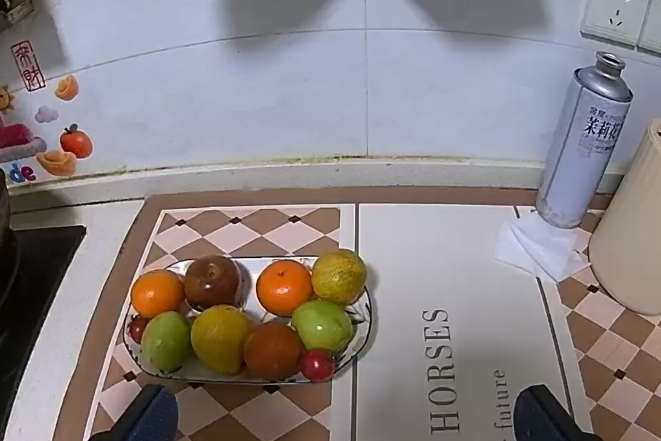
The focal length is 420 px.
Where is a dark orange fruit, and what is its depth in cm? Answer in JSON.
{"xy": [272, 349], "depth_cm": 36.9}
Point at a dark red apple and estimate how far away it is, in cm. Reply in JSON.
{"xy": [211, 281], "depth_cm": 42.3}
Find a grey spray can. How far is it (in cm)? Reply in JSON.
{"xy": [586, 140], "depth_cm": 42.8}
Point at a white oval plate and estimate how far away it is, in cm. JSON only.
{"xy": [363, 331], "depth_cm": 42.1}
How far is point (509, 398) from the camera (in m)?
0.391
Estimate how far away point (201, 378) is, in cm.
38.9
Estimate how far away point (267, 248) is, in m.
0.530
